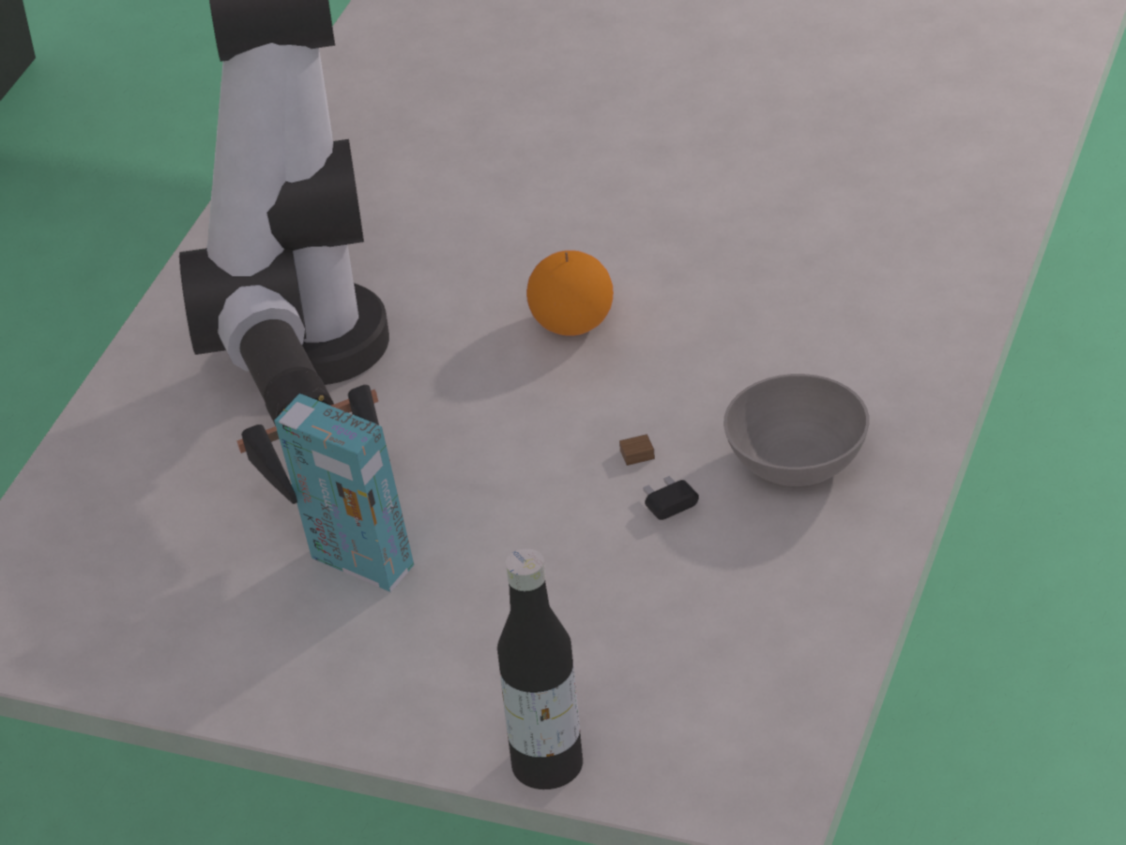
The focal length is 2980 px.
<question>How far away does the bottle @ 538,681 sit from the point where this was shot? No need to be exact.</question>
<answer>Approx. 2.4 meters.</answer>
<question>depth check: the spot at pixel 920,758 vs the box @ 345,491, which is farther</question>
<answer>The spot at pixel 920,758.</answer>
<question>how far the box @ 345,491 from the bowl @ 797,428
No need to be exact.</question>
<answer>Approx. 0.4 meters.</answer>
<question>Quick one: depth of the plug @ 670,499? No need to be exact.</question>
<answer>Approx. 2.7 meters.</answer>
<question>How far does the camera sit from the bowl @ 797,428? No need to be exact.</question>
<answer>Approx. 2.8 meters.</answer>
